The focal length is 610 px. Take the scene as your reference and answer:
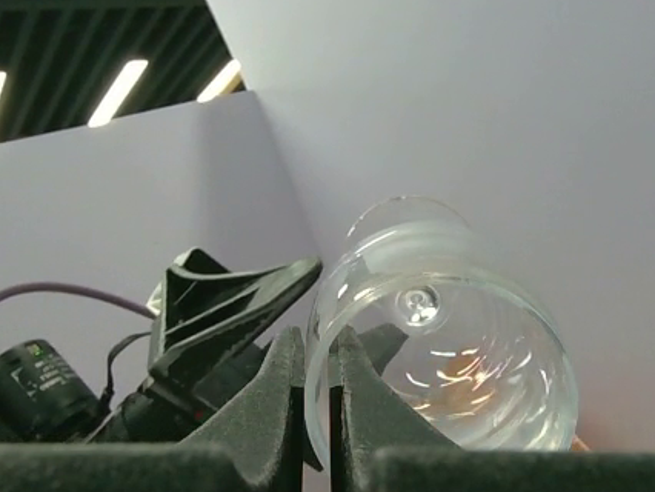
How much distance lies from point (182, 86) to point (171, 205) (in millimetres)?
2813

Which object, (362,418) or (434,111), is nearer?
(362,418)

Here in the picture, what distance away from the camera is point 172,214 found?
1012mm

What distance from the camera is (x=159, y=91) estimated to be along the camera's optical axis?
11.852 feet

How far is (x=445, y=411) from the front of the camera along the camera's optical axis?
0.563 ft

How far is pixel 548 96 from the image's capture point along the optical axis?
0.729m

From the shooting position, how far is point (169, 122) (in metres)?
1.053

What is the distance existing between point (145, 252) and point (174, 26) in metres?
2.503

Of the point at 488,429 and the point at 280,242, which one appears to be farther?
the point at 280,242

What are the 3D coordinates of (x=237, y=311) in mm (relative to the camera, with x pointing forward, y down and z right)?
(275, 30, -41)

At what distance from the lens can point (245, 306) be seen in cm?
27.3

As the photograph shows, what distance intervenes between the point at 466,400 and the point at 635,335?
65.8 cm

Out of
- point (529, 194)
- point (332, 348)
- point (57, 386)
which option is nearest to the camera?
point (332, 348)

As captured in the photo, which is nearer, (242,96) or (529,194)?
(529,194)

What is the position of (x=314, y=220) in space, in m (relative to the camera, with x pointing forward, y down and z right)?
(1.135, -0.047, -0.025)

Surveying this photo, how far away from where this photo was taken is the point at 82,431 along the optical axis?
32.5 centimetres

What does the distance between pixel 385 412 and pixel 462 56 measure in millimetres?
781

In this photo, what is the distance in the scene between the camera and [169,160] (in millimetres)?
1036

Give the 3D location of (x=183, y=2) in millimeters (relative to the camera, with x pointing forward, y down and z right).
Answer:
(2909, -1158, -684)

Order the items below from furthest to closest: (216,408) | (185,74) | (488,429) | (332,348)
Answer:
(185,74)
(216,408)
(488,429)
(332,348)

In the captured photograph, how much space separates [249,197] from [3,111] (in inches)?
110.87

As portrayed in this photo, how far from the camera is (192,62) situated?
3.493 m

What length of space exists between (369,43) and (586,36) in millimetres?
333
